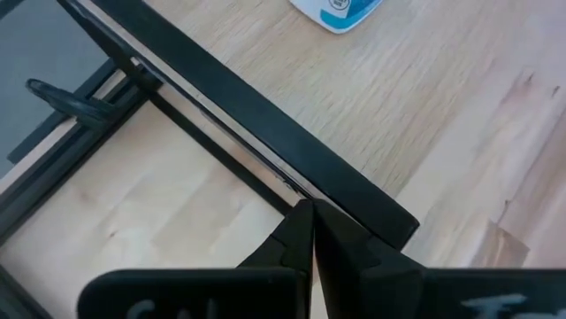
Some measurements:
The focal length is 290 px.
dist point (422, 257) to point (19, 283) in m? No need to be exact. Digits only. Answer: 0.33
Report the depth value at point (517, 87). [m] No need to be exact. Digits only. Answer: 0.29
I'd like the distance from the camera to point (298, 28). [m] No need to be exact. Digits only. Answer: 0.30
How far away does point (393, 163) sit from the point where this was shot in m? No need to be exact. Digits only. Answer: 0.27
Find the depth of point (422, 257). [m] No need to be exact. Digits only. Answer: 0.24
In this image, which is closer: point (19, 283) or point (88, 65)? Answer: point (19, 283)
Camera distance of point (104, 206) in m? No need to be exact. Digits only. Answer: 0.25
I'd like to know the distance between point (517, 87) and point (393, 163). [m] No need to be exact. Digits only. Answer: 0.16
